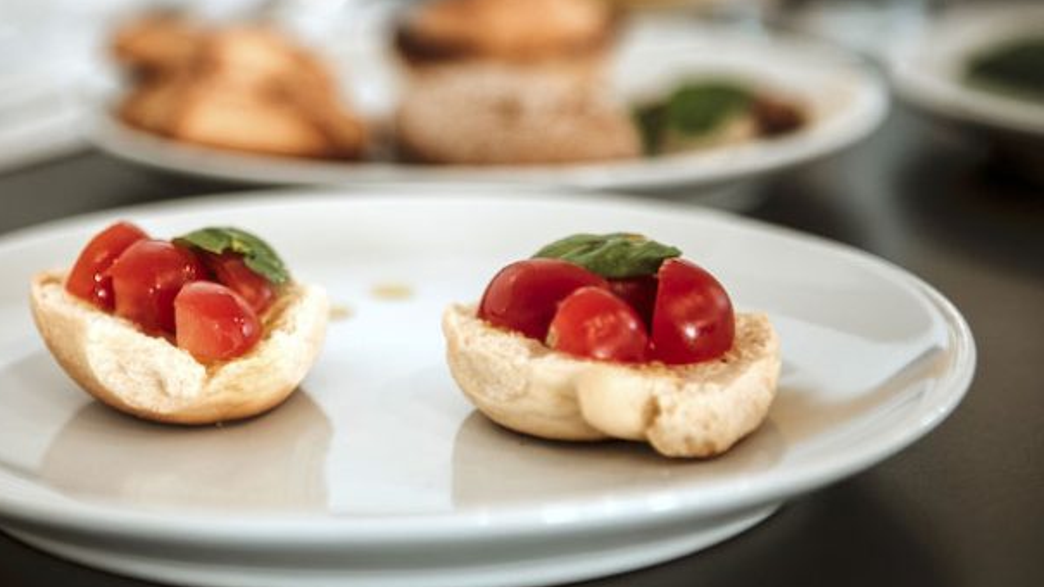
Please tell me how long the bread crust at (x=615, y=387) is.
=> Around 6.4 centimetres long.
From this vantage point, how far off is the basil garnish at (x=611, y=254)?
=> Estimated at 56.4 centimetres.
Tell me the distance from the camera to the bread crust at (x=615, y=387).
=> Depth: 53.0 centimetres.
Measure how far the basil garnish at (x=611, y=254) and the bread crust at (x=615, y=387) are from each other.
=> About 4.3 centimetres, straight-line.
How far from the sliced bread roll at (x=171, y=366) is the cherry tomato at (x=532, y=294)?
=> roughly 7.7 centimetres
